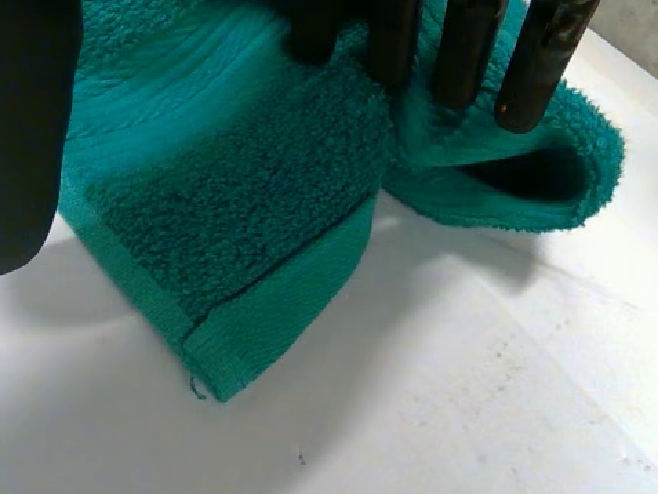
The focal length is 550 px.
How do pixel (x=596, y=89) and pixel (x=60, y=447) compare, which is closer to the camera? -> pixel (x=60, y=447)
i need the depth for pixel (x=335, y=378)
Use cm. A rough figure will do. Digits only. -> 14
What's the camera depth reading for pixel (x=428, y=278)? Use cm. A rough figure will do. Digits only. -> 18
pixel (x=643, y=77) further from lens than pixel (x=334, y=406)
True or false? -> True
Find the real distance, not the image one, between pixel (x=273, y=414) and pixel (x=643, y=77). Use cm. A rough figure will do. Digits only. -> 60
